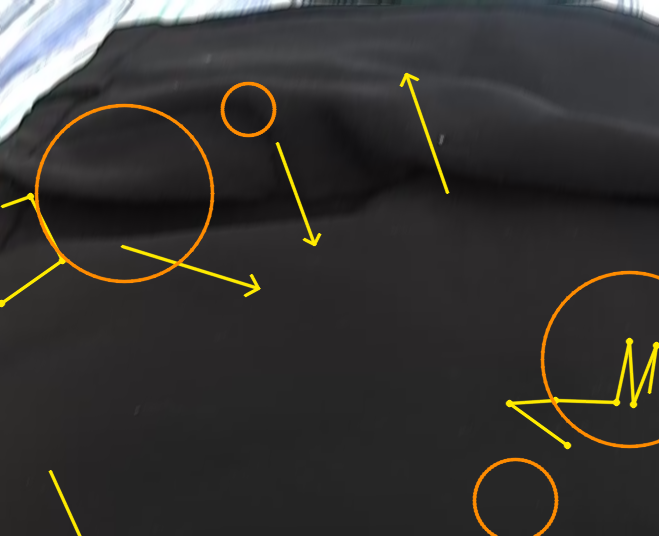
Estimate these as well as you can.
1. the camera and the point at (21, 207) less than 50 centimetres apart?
Yes
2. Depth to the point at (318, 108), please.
Around 19.2 centimetres
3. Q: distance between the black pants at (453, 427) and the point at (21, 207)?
Around 20.8 centimetres
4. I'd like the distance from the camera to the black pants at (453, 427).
Around 11.9 centimetres
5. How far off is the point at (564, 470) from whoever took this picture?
Around 10.7 centimetres
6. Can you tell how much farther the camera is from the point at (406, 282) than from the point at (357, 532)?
Around 4.8 centimetres
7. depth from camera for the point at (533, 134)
Around 17.5 centimetres
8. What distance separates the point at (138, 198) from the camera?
Around 20.4 centimetres
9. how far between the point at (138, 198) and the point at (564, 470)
Around 16.6 centimetres
